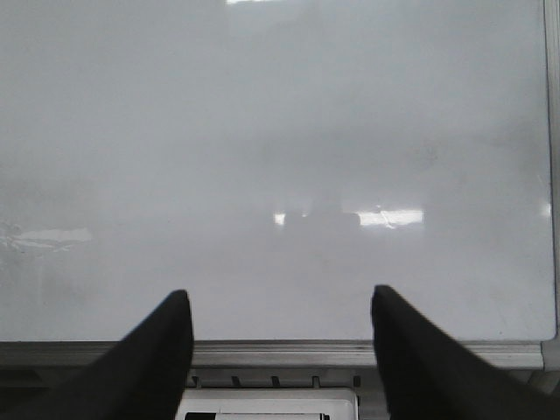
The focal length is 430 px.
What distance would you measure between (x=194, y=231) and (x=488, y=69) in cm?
23.2

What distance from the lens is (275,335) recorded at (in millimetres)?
313

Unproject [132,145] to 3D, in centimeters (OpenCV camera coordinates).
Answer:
(-11.2, -4.1, 31.8)

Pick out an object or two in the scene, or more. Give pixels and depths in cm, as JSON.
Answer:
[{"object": "bare board", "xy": [280, 131], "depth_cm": 30.6}, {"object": "tray", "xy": [263, 398], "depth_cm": 43.8}]

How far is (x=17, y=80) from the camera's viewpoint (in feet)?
1.061

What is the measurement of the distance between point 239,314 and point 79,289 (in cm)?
12.4

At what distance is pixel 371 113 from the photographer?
11.78 inches

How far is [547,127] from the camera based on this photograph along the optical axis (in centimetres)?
28.7

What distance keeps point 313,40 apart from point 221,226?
0.147 meters

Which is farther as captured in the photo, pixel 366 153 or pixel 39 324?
pixel 39 324

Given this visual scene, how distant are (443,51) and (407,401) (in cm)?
26.0

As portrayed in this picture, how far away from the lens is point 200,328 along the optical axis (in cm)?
31.8

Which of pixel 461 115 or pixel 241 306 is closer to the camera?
pixel 461 115

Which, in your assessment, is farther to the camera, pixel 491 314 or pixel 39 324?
pixel 39 324

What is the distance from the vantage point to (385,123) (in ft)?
0.979

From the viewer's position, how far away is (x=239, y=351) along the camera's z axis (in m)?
0.315

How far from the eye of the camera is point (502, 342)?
29.6cm

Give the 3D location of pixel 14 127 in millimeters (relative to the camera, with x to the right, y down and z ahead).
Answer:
(-203, -55, 326)
